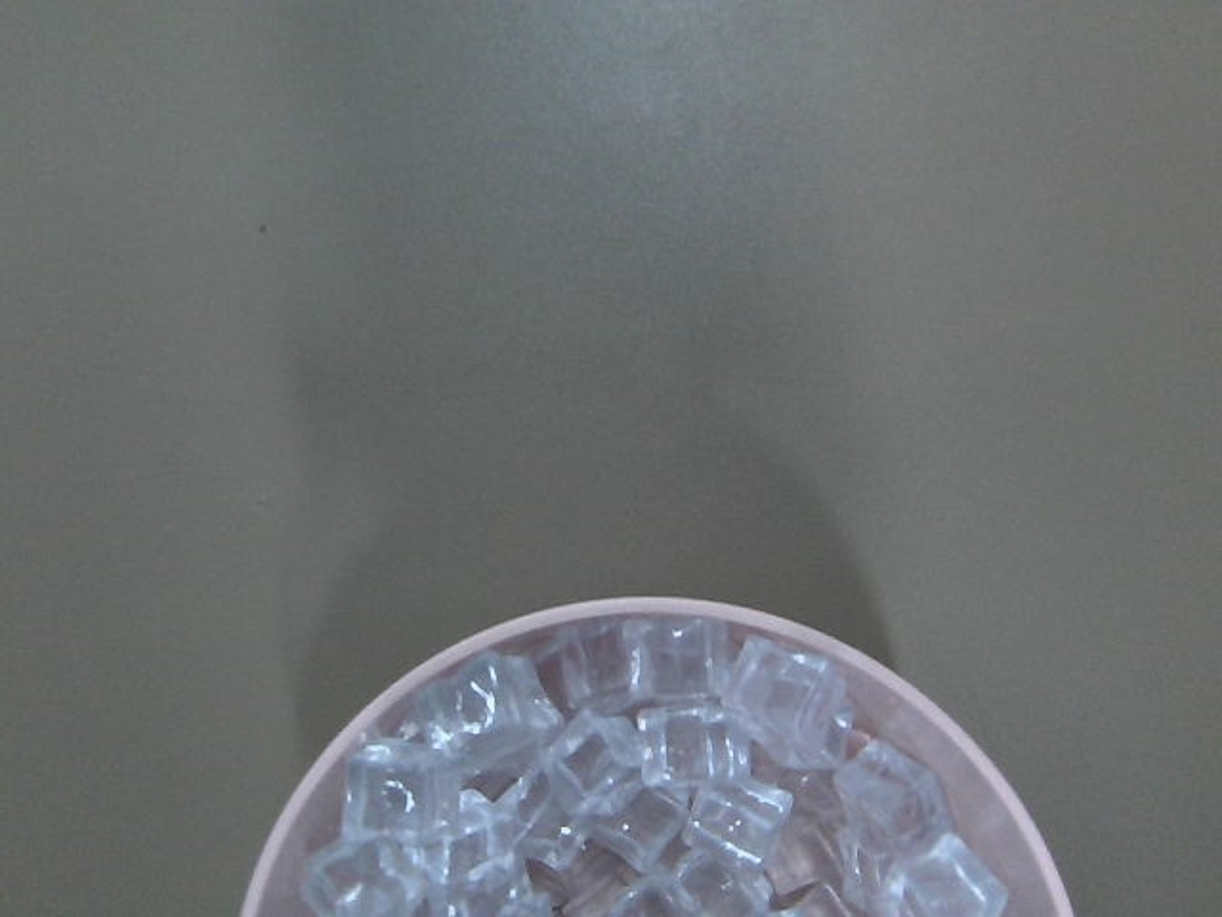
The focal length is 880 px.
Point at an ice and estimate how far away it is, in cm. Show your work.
Pixel: (787, 696)
Endpoints: (726, 686), (850, 725)
Span in the image = sqrt((850 - 726)^2 + (725 - 686)^2) = 130 px
True span: about 3.4 cm
Depth = focal length * true span / span in the image = 880 * 3.4 / 130 = 23.0 cm
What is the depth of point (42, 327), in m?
0.312
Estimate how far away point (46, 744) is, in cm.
31.0
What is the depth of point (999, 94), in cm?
30.3
